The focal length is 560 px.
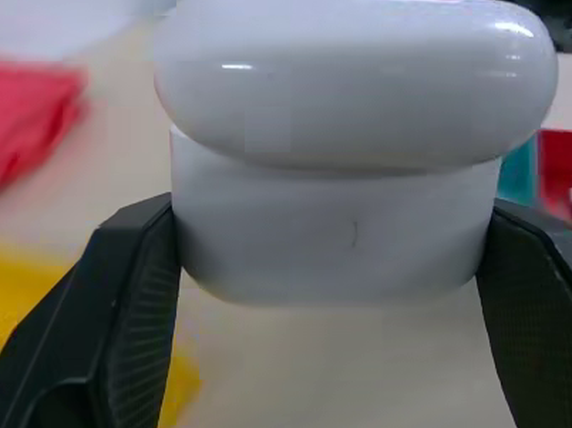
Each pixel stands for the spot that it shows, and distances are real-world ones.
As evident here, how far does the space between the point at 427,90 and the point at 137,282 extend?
0.043m

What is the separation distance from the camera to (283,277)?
90 mm

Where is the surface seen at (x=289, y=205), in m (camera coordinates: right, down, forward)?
(0.001, -0.001, 0.084)

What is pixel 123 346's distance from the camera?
65mm

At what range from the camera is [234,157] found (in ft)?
0.254

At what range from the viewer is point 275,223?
8.6 cm

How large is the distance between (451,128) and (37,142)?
490mm

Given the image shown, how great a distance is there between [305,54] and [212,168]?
23 millimetres

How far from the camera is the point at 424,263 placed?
8.7cm

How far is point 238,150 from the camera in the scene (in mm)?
74

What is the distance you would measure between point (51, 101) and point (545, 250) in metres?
0.519

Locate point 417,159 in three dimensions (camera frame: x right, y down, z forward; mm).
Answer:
(17, -7, 73)

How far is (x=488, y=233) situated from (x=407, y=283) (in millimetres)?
15

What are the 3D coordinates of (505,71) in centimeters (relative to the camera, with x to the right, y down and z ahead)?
(2.7, -1.8, 6.8)

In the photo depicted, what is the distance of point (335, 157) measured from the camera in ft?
0.241

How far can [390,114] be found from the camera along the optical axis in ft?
0.226

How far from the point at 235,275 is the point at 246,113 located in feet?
0.099

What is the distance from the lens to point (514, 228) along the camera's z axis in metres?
0.082

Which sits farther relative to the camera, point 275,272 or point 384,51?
point 275,272

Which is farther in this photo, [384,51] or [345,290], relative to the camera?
[345,290]
